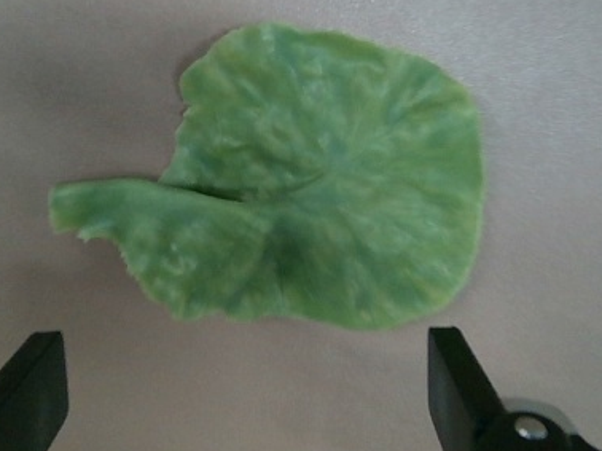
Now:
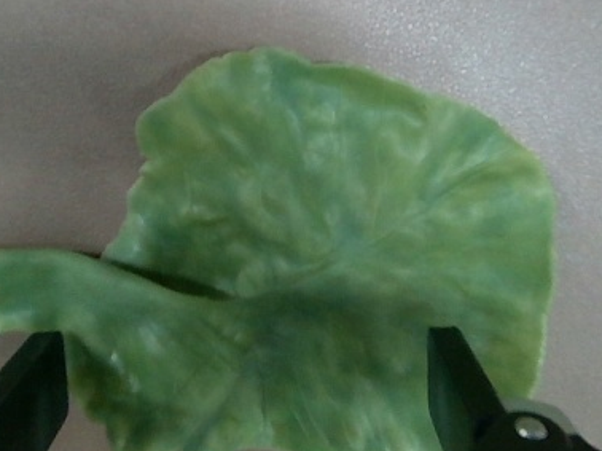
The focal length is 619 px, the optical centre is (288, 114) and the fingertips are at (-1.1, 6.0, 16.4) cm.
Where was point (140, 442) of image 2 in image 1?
[194, 305]
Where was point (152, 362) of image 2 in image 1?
[200, 250]
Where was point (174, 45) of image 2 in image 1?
[203, 24]
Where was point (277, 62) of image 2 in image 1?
[278, 32]
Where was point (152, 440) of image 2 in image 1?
[202, 303]
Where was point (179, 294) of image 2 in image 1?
[216, 201]
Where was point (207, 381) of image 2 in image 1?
[241, 258]
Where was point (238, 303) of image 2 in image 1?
[259, 206]
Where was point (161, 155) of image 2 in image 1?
[199, 102]
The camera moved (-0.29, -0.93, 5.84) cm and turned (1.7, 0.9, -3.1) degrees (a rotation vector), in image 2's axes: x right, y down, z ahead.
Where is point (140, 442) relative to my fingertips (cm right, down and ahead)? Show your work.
Same point in image 1: (194, 305)
Lens distortion: small
With the camera's turn undone = (194, 305) rotated by (-1.7, -0.9, 3.1) degrees = (172, 320)
Parallax in y = 320 − 442 = -122 px
Pixels from centre = 320 − 114 = 206 px
Depth = (focal length × move down − pixels from centre × move ahead) / parallax = (619 × (-0.93) − 206 × 5.84) / (-122) = (-575.67 − 1203.04) / (-122) = -1778.71 / (-122) = 14.6 cm
Right of the camera = (x − centre x) × depth / focal length = (140 − 288) × 14.6 / 619 = -3.5 cm
Down from the camera = (y − centre y) × depth / focal length = (442 − 114) × 14.6 / 619 = 7.7 cm
Offset = (right, down, depth) − fingertips = (-3.5, 7.7, 14.6) − (-1.1, 6.0, 16.4) = (-2.4, 1.7, -1.8) cm
Would the fingertips close on that exact spot? maybe
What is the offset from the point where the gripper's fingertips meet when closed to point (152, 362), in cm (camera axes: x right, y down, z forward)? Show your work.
Same point in image 1: (200, 250)
Lens distortion: small
With the camera's turn undone = (200, 250) rotated by (-1.7, -0.9, 3.1) degrees = (182, 264)
Parallax in y = 264 − 362 = -98 px
Pixels from centre = 264 − 114 = 150 px
Depth = (focal length × move down − pixels from centre × move ahead) / parallax = (619 × (-0.93) − 150 × 5.84) / (-98) = (-575.67 − 876) / (-98) = -1451.67 / (-98) = 14.8 cm
Right of the camera = (x − centre x) × depth / focal length = (152 − 288) × 14.8 / 619 = -3.3 cm
Down from the camera = (y − centre y) × depth / focal length = (362 − 114) × 14.8 / 619 = 5.9 cm
Offset = (right, down, depth) − fingertips = (-3.3, 5.9, 14.8) − (-1.1, 6.0, 16.4) = (-2.2, -0.1, -1.6) cm
Would the fingertips close on that exact spot? maybe
